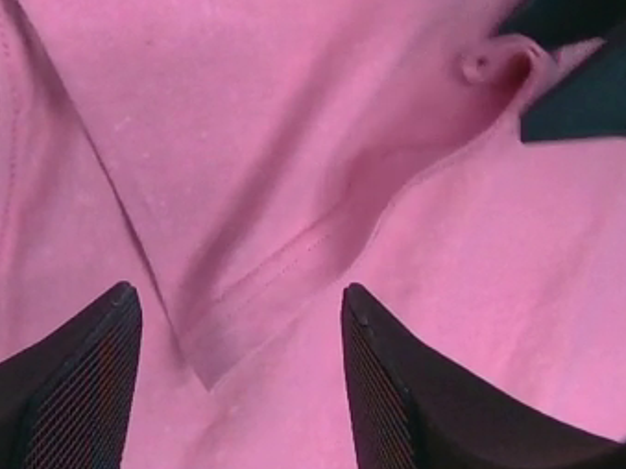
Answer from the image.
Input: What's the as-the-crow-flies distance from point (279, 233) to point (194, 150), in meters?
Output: 0.04 meters
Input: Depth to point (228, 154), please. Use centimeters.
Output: 24 centimeters
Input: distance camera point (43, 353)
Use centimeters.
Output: 10 centimeters
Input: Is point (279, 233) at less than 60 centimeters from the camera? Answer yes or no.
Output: yes
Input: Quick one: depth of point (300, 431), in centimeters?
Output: 28 centimeters
